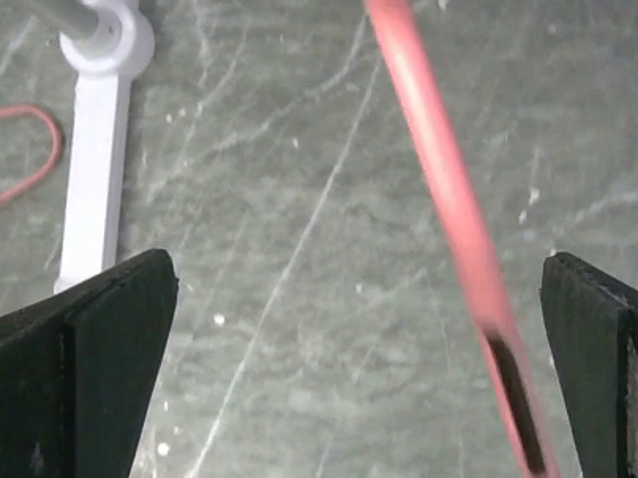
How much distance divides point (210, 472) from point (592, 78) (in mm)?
368

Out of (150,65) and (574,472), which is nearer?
(574,472)

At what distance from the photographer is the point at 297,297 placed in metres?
0.427

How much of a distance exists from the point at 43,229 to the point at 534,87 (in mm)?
358

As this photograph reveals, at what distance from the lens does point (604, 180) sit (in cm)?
39.1

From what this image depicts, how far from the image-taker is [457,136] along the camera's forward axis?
1.343 feet

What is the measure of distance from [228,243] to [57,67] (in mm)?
183

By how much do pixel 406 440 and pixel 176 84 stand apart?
291 millimetres

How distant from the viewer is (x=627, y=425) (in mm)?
97

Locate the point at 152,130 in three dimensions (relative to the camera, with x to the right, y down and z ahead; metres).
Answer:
(-0.117, -0.078, 0.448)

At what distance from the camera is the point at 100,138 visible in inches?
17.04

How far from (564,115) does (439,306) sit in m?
0.152

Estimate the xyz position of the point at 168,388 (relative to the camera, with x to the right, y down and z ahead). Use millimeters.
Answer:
(-101, 101, 443)

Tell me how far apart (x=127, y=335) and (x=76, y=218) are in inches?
13.13

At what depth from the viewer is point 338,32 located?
424mm

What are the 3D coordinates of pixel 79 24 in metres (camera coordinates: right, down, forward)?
(-0.149, -0.135, 0.393)

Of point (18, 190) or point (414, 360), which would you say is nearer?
point (414, 360)

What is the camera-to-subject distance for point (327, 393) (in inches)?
16.64

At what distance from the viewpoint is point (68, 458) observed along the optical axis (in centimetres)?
10.6

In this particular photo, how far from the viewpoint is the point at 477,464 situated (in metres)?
0.405

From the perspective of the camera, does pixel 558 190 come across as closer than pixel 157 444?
Yes
